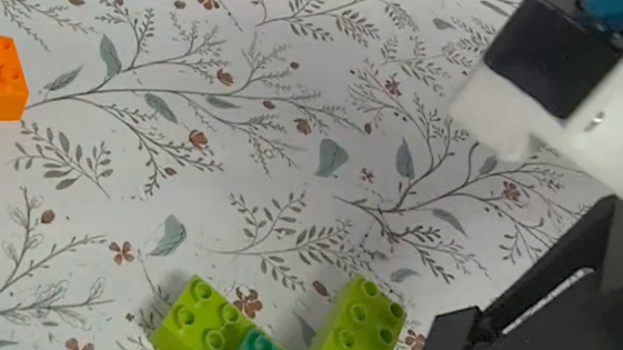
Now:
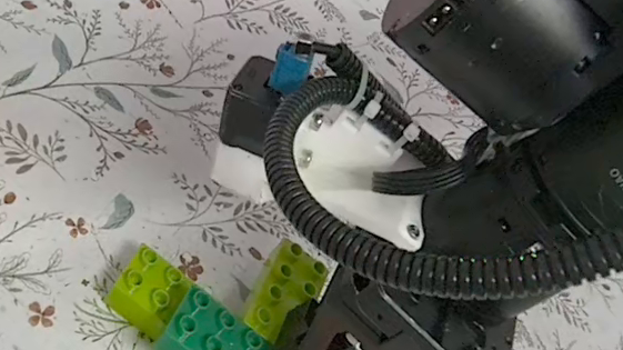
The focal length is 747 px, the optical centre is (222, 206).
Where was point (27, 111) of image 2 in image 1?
[70, 119]
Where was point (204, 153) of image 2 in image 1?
[265, 172]
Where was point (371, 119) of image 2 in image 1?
moved
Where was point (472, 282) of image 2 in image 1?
moved
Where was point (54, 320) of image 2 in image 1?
out of view
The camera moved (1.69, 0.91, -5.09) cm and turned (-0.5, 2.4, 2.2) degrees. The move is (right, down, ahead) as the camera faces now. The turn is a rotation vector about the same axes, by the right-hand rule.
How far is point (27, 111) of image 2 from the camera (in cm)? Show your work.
Same point in image 1: (70, 119)
Lens distortion: small
Corrected for the turn = (70, 119) rotated by (0.5, -2.4, -2.2) degrees = (34, 118)
Shift in x = 34 - 27 = 7 px, too small to triangulate
Estimated depth ≈ 43.2 cm
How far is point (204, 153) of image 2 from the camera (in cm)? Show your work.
Same point in image 1: (265, 172)
Lens distortion: small
Corrected for the turn = (265, 172) rotated by (0.5, -2.4, -2.2) degrees = (232, 164)
Shift in x = 232 - 204 = 28 px
Pixels from centre = 232 - 222 = 10 px
Depth = (focal length * move right - pixels from centre * move ahead) / shift = (747 * 1.69 - 10 * (-5.09)) / 28 = (1262.43 - (-50.9)) / 28 = 1313.33 / 28 = 46.9 cm
